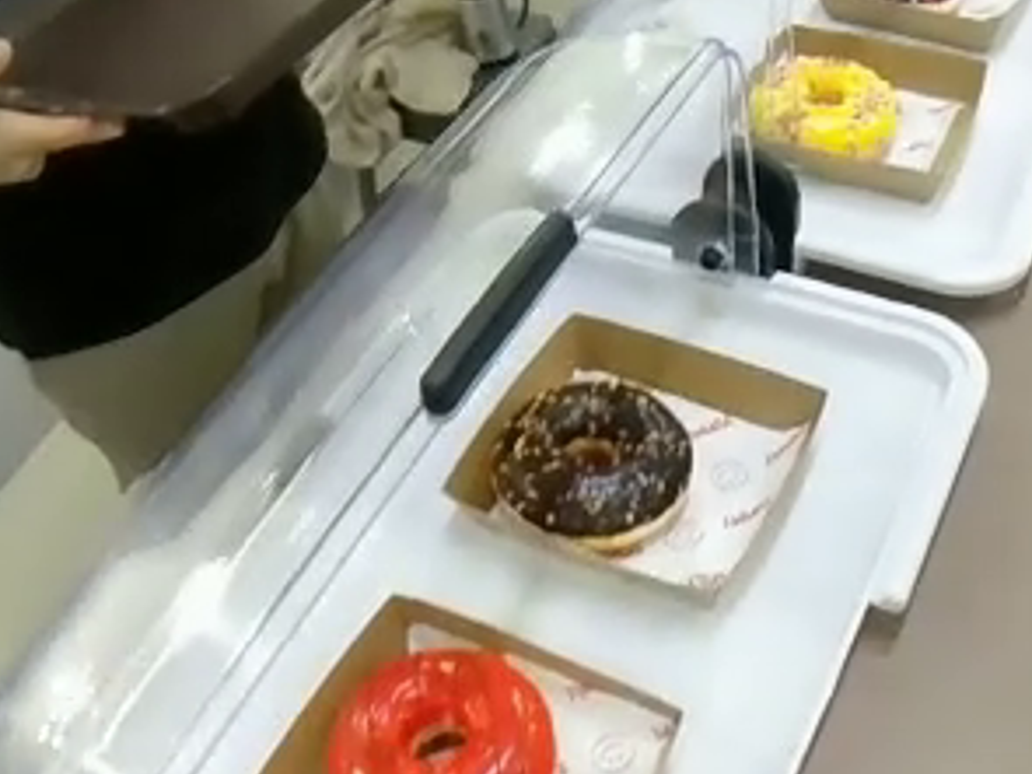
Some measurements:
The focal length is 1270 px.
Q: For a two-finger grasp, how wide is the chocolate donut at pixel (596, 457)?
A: 0.088 meters
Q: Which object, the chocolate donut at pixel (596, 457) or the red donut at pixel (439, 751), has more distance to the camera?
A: The chocolate donut
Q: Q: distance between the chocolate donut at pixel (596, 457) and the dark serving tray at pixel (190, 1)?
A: 0.358 meters
